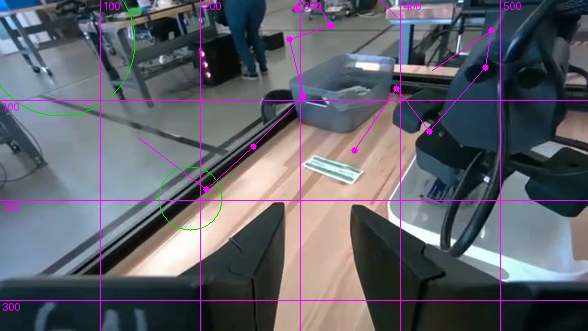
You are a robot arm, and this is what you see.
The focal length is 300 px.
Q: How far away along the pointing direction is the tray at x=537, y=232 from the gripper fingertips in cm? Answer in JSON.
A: {"estimate_cm": 16.9}
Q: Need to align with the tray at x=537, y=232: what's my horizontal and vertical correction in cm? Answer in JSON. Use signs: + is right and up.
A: {"right_cm": 24.0, "up_cm": -11.0}
